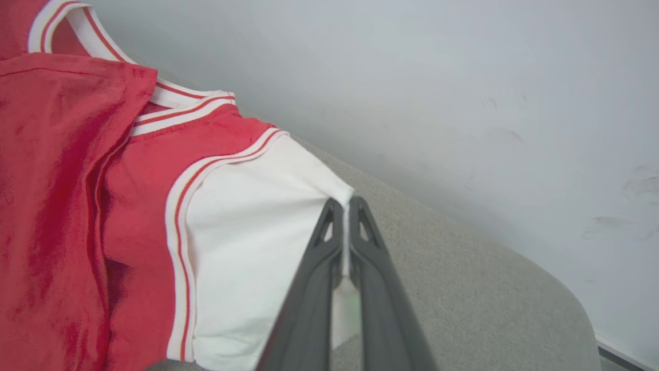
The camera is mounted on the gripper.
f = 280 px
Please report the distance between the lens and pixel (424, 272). Pixel (424, 272) sits about 11 inches away.
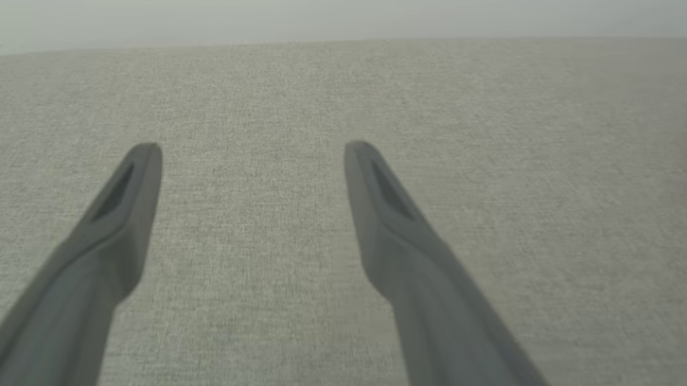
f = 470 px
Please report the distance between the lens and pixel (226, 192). Pixel (226, 192) sits about 9 inches away.
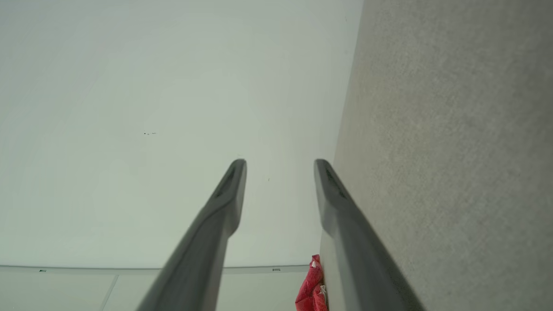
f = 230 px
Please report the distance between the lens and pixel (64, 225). Pixel (64, 225) sits about 36 inches away.
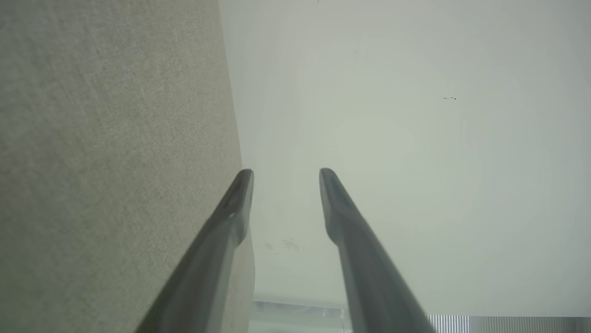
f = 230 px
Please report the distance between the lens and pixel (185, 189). Pixel (185, 189) sits about 9 inches away.
